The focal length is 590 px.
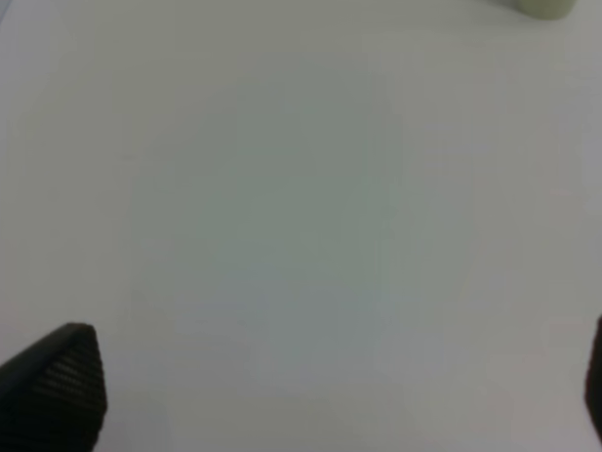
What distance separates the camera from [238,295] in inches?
11.76

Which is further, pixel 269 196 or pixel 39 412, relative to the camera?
pixel 269 196

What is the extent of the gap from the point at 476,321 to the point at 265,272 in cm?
10.8

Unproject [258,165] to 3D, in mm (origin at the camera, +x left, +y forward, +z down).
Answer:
(26, 352, -36)

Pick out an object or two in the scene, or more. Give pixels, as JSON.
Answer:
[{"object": "pale green cup", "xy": [549, 2]}]

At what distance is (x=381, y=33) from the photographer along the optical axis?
0.429 metres

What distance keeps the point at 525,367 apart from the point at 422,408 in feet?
0.176

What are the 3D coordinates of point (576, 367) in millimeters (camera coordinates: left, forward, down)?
(-128, 277, 66)

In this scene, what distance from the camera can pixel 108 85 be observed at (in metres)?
0.393

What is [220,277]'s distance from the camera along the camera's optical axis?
1.000ft

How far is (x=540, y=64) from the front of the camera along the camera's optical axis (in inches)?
16.01

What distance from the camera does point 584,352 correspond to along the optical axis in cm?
28.1

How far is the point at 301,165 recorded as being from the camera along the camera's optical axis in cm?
35.2

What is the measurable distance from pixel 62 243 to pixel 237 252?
9.3 centimetres

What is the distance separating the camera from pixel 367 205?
33.4 cm

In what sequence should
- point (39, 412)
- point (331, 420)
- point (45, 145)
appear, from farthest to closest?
point (45, 145), point (331, 420), point (39, 412)

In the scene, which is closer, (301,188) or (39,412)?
(39,412)

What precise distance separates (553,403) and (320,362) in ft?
0.346
